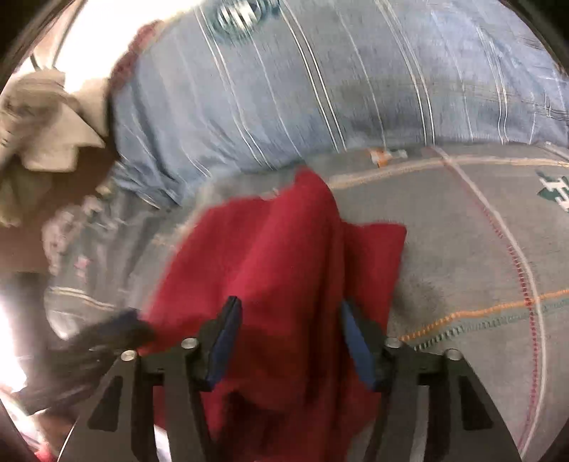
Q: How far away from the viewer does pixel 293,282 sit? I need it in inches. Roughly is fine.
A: 4 inches
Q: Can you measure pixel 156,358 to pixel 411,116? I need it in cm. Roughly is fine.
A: 37 centimeters
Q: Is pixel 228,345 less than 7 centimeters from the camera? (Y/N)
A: N
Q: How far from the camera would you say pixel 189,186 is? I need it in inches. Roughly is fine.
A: 19 inches
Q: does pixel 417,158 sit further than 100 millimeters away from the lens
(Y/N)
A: Y
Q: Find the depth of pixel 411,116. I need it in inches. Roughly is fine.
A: 10 inches
